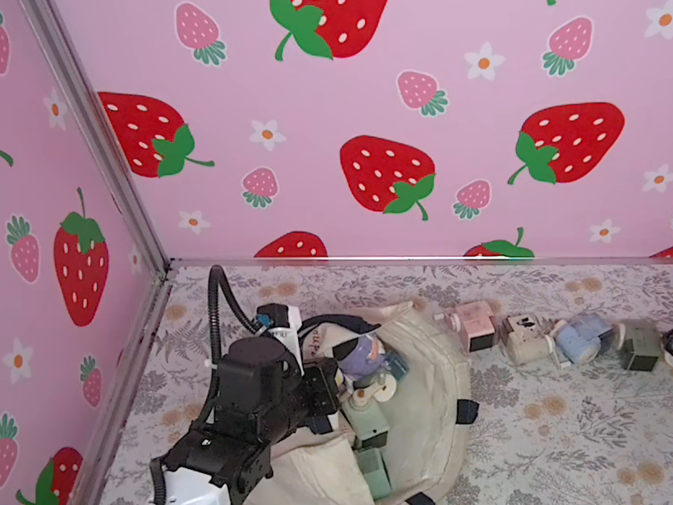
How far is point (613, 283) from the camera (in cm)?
121.2
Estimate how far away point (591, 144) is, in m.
1.072
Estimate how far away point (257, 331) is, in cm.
69.6
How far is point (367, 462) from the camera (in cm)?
88.1
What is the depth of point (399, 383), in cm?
100.7
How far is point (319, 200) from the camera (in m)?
1.167
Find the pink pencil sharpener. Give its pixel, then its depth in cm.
(476, 317), 107.6 cm
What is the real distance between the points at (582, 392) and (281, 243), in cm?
66.8
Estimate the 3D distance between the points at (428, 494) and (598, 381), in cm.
39.3
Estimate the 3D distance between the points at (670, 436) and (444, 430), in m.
0.380
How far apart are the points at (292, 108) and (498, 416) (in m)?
0.628
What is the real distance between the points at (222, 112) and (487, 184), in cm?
49.1
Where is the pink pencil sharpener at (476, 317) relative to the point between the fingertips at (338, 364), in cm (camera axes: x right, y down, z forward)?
21.6, -6.5, 25.5
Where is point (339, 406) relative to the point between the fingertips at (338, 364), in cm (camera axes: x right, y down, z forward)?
1.3, 4.5, -9.6
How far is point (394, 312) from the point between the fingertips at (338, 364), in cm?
11.7
